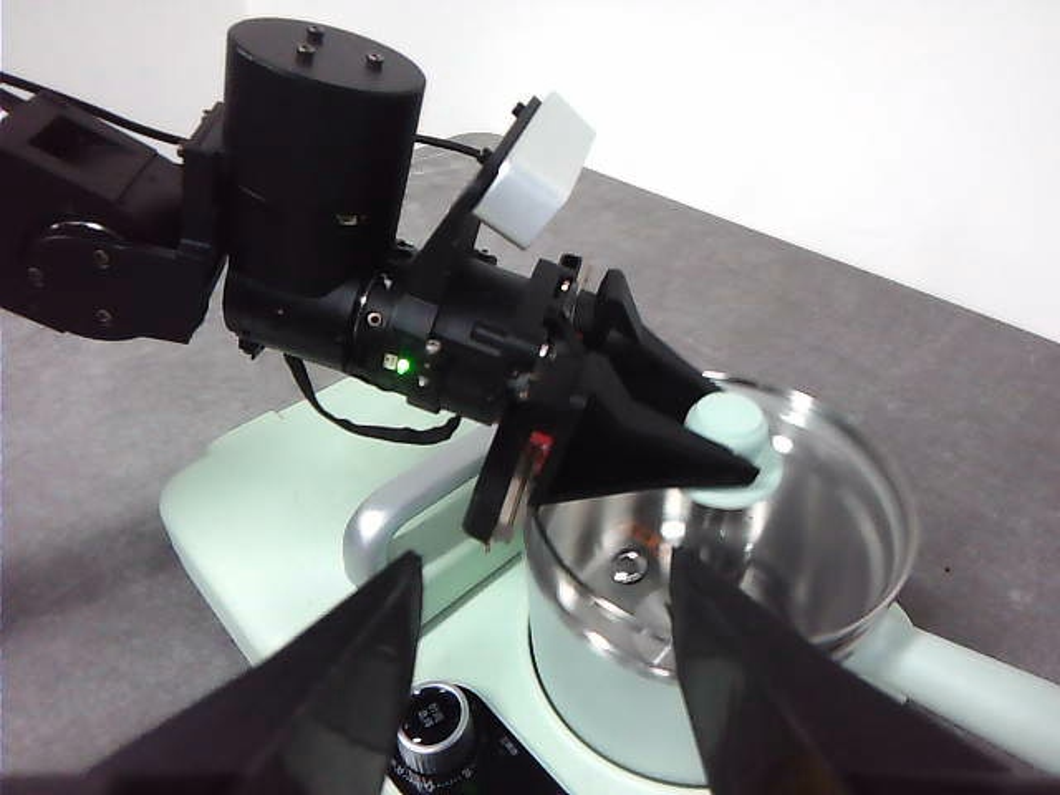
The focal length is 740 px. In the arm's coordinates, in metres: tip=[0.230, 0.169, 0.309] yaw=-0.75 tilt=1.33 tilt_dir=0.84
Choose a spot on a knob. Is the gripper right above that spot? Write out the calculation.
Knob: pixel (729, 429)
Spot straight below the gripper: below the image
Error right in the image ≈ 0.064 m
Error up in the image ≈ 0.141 m
Image right, in the arm's axes = (cos(yaw), sin(yaw)) = (cos(-0.75), sin(-0.75)) = (0.732, -0.682)
Image up, in the arm's axes = (-sin(yaw), cos(yaw)) = (0.682, 0.732)
Move = error right · image right + error up · image up = 0.064 · (0.732, -0.682) + 0.141 · (0.682, 0.732) = (0.143, 0.060) m
Goal = tip + move = (0.230, 0.169) + (0.143, 0.060) = (0.373, 0.229) m
Distance to move = √(0.143² + 0.060²) = 0.155 m
Lined up (within 0.02 m)? 0.155 ≥ 0.02, so no
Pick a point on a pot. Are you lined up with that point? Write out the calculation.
Pot: pixel (616, 711)
Spot straight below the gripper: below the image
Error right in the image ≈ 0.018 m
Error up in the image ≈ 0.089 m
Image right, in the arm's axes = (cos(yaw), sin(yaw)) = (cos(-0.75), sin(-0.75)) = (0.732, -0.682)
Image up, in the arm's axes = (-sin(yaw), cos(yaw)) = (0.682, 0.732)
Move = error right · image right + error up · image up = 0.018 · (0.732, -0.682) + 0.089 · (0.682, 0.732) = (0.074, 0.053) m
Goal = tip + move = (0.230, 0.169) + (0.074, 0.053) = (0.304, 0.222) m
Distance to move = √(0.074² + 0.053²) = 0.091 m
Lined up (within 0.02 m)? 0.091 ≥ 0.02, so no
